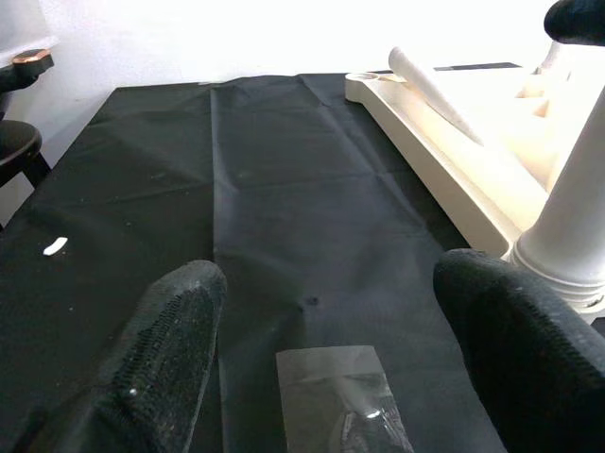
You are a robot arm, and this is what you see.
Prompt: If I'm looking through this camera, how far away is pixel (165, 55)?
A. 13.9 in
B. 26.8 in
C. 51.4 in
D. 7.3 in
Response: B

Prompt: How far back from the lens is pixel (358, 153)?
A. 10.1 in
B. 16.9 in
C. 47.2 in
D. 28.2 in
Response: B

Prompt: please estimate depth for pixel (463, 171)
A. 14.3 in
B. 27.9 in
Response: A

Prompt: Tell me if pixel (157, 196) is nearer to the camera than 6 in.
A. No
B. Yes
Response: A

